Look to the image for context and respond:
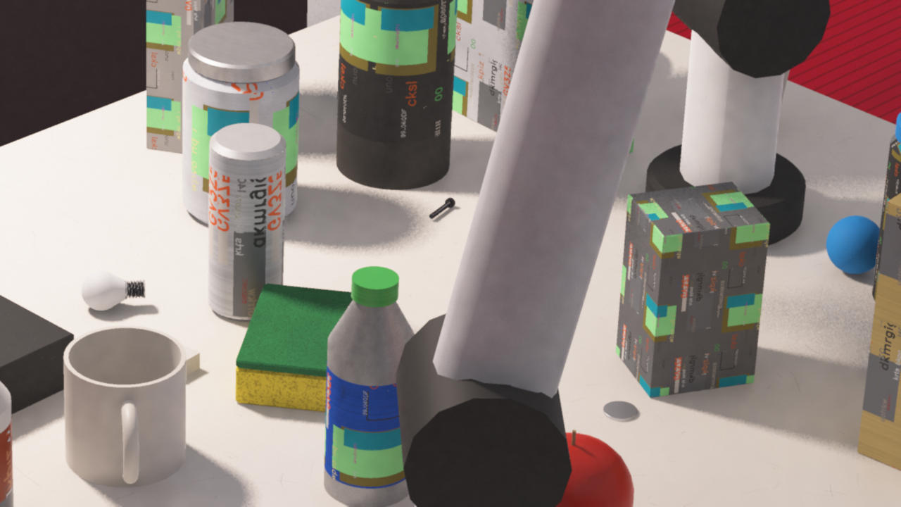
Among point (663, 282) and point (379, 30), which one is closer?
point (663, 282)

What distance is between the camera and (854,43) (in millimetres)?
4555

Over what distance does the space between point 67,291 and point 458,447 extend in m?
0.566

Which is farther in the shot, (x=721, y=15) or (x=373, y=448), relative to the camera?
(x=721, y=15)

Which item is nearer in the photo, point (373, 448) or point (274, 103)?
point (373, 448)

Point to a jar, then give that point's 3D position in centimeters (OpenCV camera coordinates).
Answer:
(237,93), at (-15.4, -11.6, 236.1)

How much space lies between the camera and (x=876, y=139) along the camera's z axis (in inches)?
102.44

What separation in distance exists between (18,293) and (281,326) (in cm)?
21.4

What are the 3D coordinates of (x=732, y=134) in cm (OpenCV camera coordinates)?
(20.8, -8.8, 240.6)

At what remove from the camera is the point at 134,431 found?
80.90 inches

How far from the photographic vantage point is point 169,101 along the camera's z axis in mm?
2507

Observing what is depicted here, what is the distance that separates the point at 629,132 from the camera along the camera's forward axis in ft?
5.868

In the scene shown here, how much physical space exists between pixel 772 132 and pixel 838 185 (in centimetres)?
12.8

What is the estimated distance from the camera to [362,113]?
2.466 m

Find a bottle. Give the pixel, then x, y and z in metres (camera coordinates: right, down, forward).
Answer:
[366,394], at (-0.053, 0.089, 2.058)

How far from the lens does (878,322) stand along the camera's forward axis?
2.132 meters

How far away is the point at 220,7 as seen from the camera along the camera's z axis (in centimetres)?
252.3

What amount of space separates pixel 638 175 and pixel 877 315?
43.1 cm

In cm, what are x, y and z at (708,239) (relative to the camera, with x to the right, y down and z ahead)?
(17.3, -0.9, 218.7)
